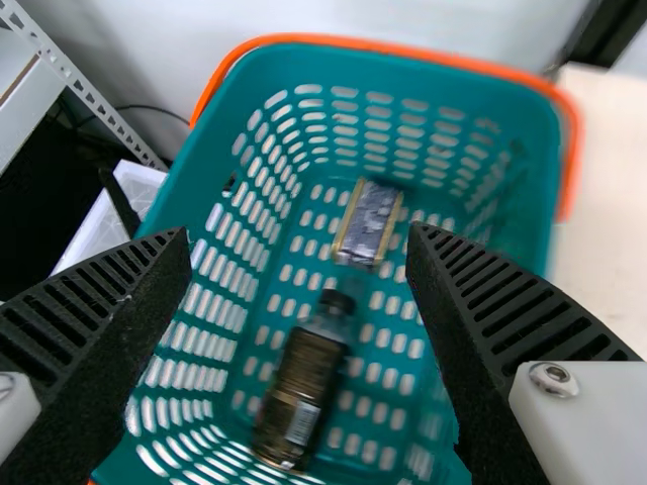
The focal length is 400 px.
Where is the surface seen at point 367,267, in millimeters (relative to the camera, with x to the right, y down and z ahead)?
(43, 31, 390)

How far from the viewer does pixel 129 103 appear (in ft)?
2.678

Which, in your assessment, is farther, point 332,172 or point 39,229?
point 39,229

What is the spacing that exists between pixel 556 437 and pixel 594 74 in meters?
0.390

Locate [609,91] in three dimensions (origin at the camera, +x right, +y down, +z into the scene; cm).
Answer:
(24.7, -12.5, 33.7)

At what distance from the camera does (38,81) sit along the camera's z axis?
57.7cm

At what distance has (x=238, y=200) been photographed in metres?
0.343

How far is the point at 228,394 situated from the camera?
1.234ft

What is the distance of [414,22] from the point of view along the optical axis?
40.4cm

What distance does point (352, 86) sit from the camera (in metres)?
0.325

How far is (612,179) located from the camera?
0.313 metres

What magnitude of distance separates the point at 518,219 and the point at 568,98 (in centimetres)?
14.8

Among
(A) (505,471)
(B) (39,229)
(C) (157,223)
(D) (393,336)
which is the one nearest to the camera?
(A) (505,471)

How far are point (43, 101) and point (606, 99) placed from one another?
723mm

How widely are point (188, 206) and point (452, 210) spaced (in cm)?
26.1

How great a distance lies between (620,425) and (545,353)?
2.2 cm

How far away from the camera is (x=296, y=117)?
365 millimetres

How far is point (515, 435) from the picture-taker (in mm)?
67

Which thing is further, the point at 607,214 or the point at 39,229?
the point at 39,229

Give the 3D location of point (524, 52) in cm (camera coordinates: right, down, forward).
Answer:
(19.9, -18.3, 38.7)

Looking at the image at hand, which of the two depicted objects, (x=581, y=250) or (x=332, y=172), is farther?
(x=332, y=172)

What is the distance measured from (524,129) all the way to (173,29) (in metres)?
0.499

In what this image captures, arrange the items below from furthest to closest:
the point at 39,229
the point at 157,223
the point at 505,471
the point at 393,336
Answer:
the point at 39,229
the point at 393,336
the point at 157,223
the point at 505,471
